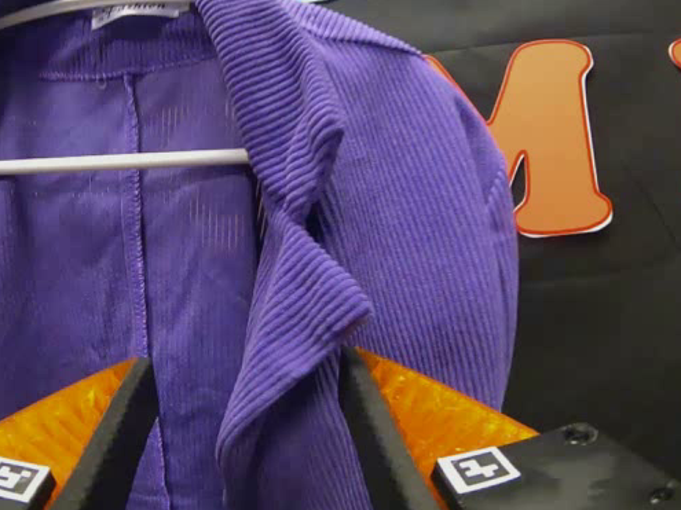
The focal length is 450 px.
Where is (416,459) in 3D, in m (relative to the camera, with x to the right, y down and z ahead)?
(0.020, 0.055, 0.093)

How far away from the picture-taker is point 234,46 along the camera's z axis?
0.158 meters

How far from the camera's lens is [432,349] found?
0.636ft

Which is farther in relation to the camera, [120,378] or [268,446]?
[268,446]

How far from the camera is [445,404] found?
118mm

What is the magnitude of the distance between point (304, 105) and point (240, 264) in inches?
3.74

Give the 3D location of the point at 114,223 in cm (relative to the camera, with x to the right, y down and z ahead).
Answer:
(-11.4, -1.5, 20.2)

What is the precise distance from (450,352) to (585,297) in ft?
1.699

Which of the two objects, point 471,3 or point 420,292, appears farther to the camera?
point 471,3

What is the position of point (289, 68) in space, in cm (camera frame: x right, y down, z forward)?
(-1.8, -8.6, 16.3)

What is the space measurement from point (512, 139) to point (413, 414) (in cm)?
58.3

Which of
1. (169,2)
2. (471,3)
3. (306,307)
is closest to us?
(306,307)

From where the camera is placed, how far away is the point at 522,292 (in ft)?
2.054

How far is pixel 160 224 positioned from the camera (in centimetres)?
20.5

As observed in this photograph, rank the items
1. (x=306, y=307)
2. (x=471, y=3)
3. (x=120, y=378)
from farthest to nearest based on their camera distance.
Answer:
(x=471, y=3), (x=306, y=307), (x=120, y=378)

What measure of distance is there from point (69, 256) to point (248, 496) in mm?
185

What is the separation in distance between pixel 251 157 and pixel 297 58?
50mm

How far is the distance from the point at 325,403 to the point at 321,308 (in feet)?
0.244

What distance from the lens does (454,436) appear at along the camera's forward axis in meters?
0.102

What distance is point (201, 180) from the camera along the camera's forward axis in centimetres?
20.1

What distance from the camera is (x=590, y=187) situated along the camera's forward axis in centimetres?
57.4

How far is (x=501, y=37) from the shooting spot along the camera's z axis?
0.583 m
